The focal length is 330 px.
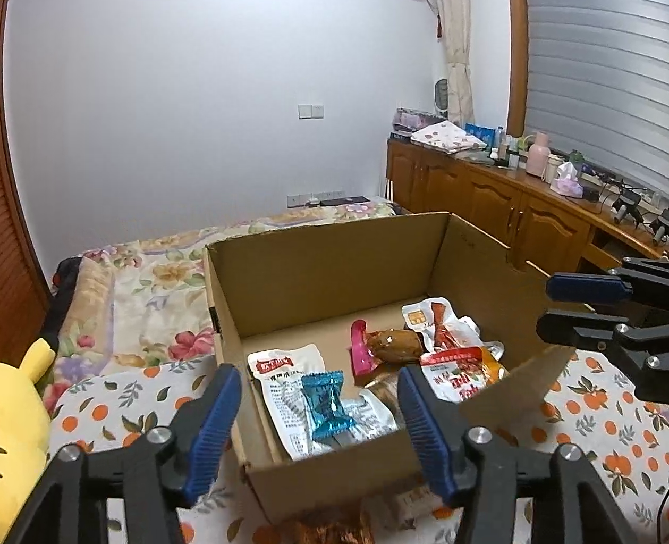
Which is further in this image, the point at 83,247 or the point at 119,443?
the point at 83,247

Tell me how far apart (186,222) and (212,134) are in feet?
1.903

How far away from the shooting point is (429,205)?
6.605 ft

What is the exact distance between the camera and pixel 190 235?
1.229 meters

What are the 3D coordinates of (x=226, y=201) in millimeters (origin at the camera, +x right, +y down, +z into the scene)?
(-680, -454, 1962)

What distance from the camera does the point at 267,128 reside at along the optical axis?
1.848 meters

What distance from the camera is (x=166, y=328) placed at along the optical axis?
76.3cm

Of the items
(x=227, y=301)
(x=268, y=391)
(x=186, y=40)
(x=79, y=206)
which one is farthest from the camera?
(x=79, y=206)

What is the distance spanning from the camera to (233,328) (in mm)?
313

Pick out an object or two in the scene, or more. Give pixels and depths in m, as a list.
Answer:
- white pouch [285,374]: 0.307 m
- floral quilt [147,283]: 0.936 m
- brown foil snack [334,540]: 0.168 m
- red-and-white pouch [456,371]: 0.296 m
- blue candy [325,403]: 0.253 m
- open cardboard box [338,267]: 0.374 m

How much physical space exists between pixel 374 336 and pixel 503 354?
152mm

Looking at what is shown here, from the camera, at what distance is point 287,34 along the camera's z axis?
157.9 cm

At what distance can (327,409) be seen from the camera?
247 millimetres

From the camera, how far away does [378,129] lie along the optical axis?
7.069 ft

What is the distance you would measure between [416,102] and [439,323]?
227.6 centimetres

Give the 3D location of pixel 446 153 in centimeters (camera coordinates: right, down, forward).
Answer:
(63.8, -67.1, 169.4)

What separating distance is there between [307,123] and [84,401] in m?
2.008

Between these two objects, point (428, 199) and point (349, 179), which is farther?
point (349, 179)
